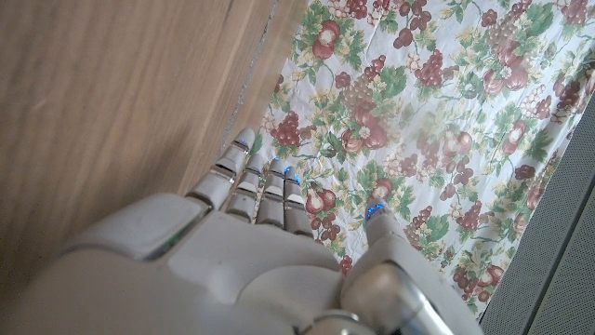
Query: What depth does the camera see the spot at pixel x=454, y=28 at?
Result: 559 millimetres.
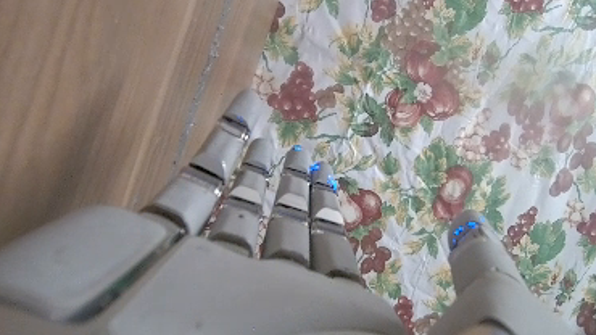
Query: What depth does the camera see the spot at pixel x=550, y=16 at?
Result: 571 millimetres.
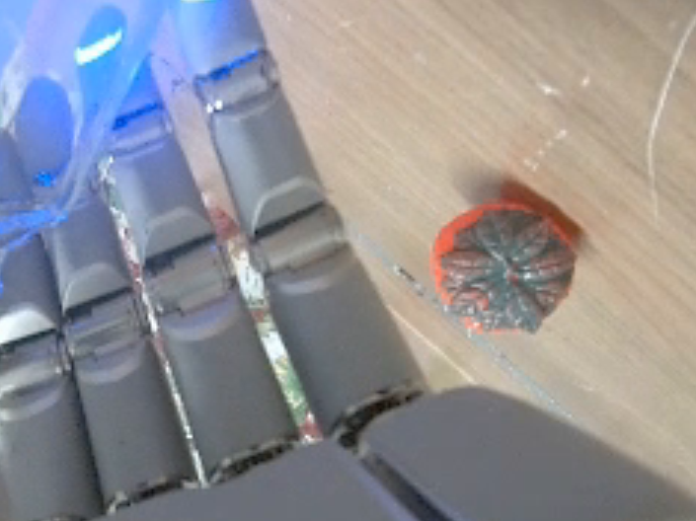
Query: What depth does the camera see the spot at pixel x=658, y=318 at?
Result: 267 millimetres.
